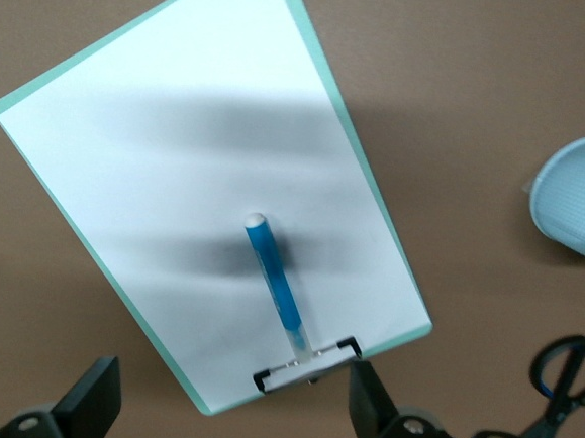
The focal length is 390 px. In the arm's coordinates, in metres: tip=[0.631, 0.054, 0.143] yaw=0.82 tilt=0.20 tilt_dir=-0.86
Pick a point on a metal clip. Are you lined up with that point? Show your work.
Metal clip: pixel (307, 365)
Going straight down, the gripper lands at: (251, 250)
Offset right in the picture: about 0.046 m
Offset up in the picture: about -0.112 m
Picture right, in the arm's axes = (cos(yaw), sin(yaw)) = (cos(0.82), sin(0.82)) = (0.682, 0.731)
Picture up, in the arm's axes = (-sin(yaw), cos(yaw)) = (-0.731, 0.682)
Move = offset right * picture right + offset up * picture up = 0.046 * (0.682, 0.731) + (-0.112) * (-0.731, 0.682) = (0.113, -0.043) m
Goal = tip + move = (0.631, 0.054) + (0.113, -0.043) = (0.744, 0.011) m
Distance to move = sqrt(0.113^2 + (-0.043)^2) = 0.121 m
Lined up (within 0.02 m)? 0.121 >= 0.02, so no
